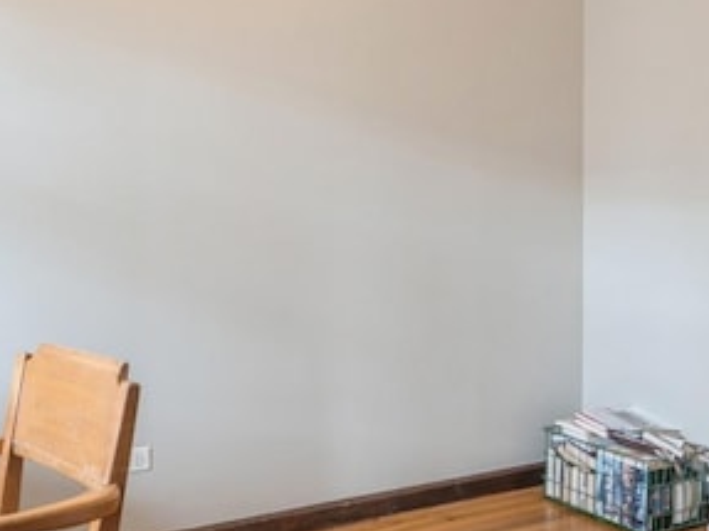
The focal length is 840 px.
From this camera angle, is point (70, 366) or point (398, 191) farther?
point (398, 191)

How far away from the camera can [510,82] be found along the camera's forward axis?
3532mm

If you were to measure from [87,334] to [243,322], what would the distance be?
0.54 m

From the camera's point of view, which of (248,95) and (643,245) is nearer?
(248,95)

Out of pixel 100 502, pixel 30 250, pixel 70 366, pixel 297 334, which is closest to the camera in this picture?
pixel 100 502

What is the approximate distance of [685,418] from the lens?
11.3 ft

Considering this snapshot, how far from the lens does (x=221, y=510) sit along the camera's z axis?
2890mm

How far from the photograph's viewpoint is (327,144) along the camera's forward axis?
305 centimetres

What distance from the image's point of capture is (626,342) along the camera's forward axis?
11.9ft

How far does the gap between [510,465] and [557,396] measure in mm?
369

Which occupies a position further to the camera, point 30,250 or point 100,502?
point 30,250

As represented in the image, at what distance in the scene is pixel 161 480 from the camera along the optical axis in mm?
2768

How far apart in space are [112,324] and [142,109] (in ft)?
2.30

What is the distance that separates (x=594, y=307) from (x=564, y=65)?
1.05m

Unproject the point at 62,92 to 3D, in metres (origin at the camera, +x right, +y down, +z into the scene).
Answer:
(-0.91, -0.54, 2.53)

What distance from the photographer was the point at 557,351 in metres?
3.72

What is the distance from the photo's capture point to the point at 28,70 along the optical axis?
2475 millimetres

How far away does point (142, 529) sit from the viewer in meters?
2.74

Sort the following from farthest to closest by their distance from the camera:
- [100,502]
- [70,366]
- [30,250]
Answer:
[30,250], [70,366], [100,502]

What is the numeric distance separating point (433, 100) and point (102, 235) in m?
1.42

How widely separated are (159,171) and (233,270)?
0.43 metres

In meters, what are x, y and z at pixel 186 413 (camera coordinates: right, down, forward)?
(-0.57, 0.50, 2.81)

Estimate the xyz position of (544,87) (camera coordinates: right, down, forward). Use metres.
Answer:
(0.79, -0.75, 3.63)
